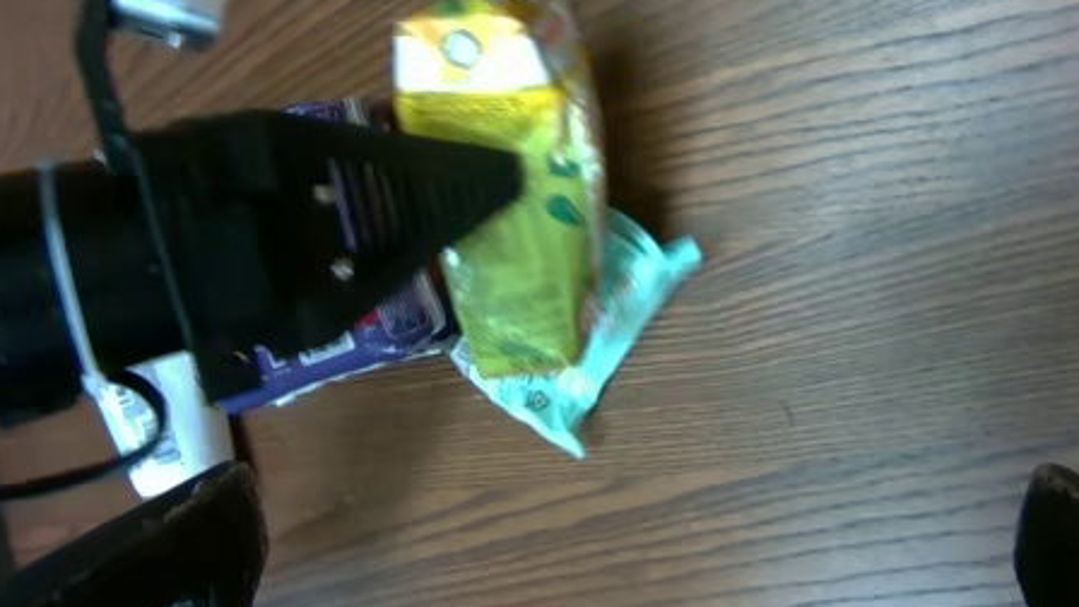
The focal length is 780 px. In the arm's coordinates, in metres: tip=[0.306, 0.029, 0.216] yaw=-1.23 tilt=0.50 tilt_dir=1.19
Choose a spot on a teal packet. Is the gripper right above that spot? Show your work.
Teal packet: at (550, 401)
Where the gripper would land: (863, 256)
Offset right in the picture ≈ -0.128 m
Offset up in the picture ≈ -0.069 m
Picture right, in the arm's axes = (cos(yaw), sin(yaw)) = (cos(-1.23), sin(-1.23)) = (0.334, -0.942)
Picture up, in the arm's axes = (-sin(yaw), cos(yaw)) = (0.942, 0.334)
Move = offset right × picture right + offset up × picture up = -0.128 × (0.334, -0.942) + (-0.069) × (0.942, 0.334) = (-0.108, 0.098) m
Target = tip + move = (0.306, 0.029) + (-0.108, 0.098) = (0.198, 0.127) m
Length of the move = √((-0.108)² + 0.098²) = 0.146 m
Lined up (within 0.02 m)? 0.146 ≥ 0.02, so no
